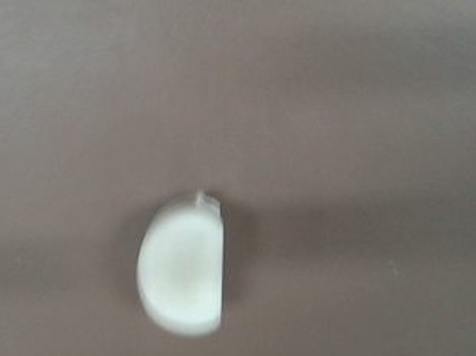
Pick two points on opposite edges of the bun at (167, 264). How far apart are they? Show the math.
True size ≈ 4.5 cm
Edges: (136, 264), (224, 264)
Apparent size = 224 - 136 = 88 px
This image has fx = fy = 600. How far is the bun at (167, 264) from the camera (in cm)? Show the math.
Distance = focal length * true size / apparent size = 600 * 4.5 / 88 = 30.7 cm
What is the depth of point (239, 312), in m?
0.332
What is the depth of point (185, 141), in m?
0.312
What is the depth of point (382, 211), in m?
0.317
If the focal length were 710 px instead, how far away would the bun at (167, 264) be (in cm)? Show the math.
Distance = focal length * true size / apparent size = 710 * 4.5 / 88 = 36.3 cm
